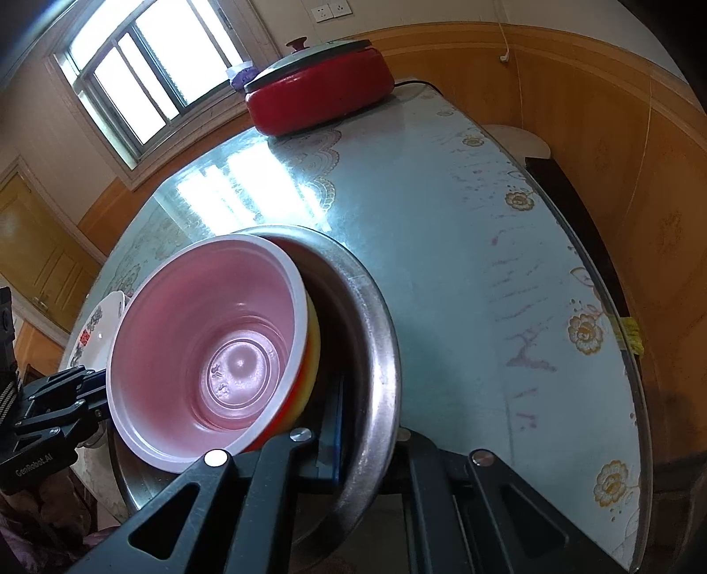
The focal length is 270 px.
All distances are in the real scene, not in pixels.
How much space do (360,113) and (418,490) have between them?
0.553 metres

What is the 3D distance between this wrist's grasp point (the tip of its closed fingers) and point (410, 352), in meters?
0.044

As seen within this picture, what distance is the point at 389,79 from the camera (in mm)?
401

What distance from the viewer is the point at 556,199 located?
58.9 centimetres

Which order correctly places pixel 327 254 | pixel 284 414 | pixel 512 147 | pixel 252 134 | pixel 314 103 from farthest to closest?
pixel 512 147 > pixel 252 134 > pixel 314 103 > pixel 327 254 > pixel 284 414

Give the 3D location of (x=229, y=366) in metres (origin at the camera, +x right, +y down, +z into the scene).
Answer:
(-0.067, 0.033, 0.141)

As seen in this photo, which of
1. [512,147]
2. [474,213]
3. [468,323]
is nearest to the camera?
[468,323]

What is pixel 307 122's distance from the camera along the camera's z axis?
0.433 meters

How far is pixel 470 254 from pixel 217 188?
0.460 m

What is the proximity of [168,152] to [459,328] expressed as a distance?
1.891m

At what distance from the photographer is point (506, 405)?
117 millimetres

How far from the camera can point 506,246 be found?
0.167m

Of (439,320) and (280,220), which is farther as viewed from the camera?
(280,220)

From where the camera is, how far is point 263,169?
1.294 ft

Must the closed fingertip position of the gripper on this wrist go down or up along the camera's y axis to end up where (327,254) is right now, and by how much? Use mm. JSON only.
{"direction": "up", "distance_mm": 59}

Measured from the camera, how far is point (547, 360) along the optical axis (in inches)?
4.70

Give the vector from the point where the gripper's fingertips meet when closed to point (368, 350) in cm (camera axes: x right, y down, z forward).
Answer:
(0.6, -2.3, -4.3)

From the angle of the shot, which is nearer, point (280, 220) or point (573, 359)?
point (573, 359)

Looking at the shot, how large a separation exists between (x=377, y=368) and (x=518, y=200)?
204 mm

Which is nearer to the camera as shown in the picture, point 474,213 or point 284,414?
point 284,414

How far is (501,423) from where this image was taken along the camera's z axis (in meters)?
0.113

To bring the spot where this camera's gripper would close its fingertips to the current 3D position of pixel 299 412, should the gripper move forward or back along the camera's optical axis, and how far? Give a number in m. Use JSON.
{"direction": "back", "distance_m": 0.044}

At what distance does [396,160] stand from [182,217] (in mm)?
398

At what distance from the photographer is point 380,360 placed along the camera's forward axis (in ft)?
0.268

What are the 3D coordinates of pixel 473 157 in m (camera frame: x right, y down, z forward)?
(0.134, -0.161, 0.235)

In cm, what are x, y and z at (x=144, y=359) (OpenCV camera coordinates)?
(-11.8, 3.0, 12.3)

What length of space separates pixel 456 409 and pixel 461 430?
1.2cm
